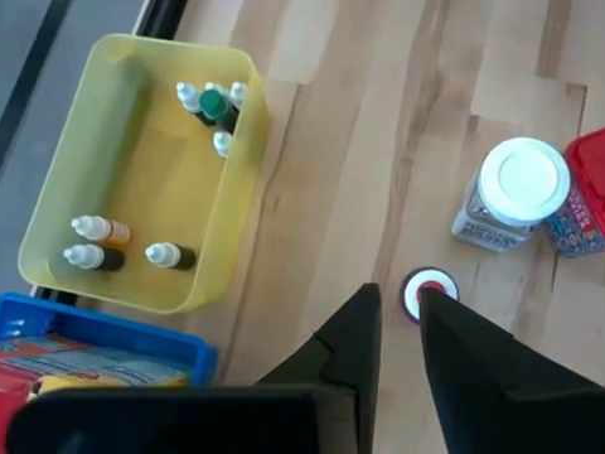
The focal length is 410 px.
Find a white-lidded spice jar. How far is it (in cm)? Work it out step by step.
Position in the image: (517, 189)
Endpoints: (476, 175), (545, 217)
Span in the image = sqrt((545 - 476)^2 + (217 - 175)^2) = 81 px
Real span ≈ 4.0 cm
Depth = focal length * real span / span in the image = 410 * 4.0 / 81 = 20.2 cm
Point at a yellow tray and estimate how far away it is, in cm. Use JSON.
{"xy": [139, 172], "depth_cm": 34.4}
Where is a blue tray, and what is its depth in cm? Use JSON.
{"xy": [24, 317], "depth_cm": 28.3}
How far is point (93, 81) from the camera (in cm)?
29.7
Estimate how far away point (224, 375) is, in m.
0.308
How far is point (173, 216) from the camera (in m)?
0.335
